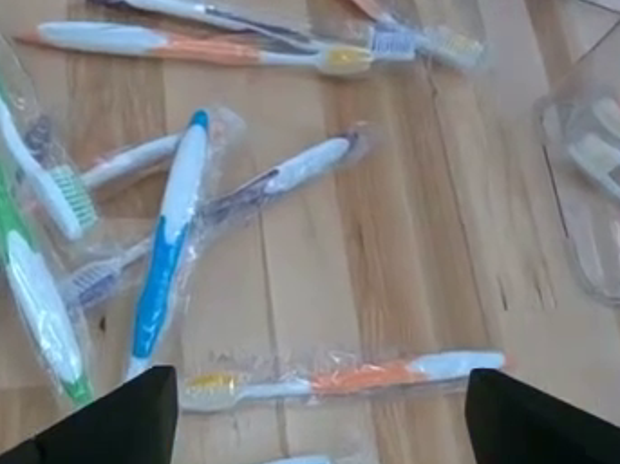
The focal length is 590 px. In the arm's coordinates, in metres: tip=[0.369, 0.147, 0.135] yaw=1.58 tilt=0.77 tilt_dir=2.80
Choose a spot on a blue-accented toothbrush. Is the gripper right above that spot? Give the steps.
Blue-accented toothbrush: at (188, 165)
Spot straight below the gripper: (180, 454)
Offset right in the image ≈ -0.008 m
Offset up in the image ≈ 0.121 m
Image right, in the arm's axes = (cos(yaw), sin(yaw)) = (cos(1.58), sin(1.58)) = (-0.009, 1.000)
Image up, in the arm's axes = (-sin(yaw), cos(yaw)) = (-1.000, -0.009)
Move = offset right × image right + offset up × image up = -0.008 × (-0.009, 1.000) + 0.121 × (-1.000, -0.009) = (-0.121, -0.009) m
New position = tip + move = (0.369, 0.147) + (-0.121, -0.009) = (0.248, 0.138) m
Distance to move = √((-0.121)² + (-0.009)²) = 0.121 m
Lined up (within 0.02 m)? 0.121 ≥ 0.02, so no
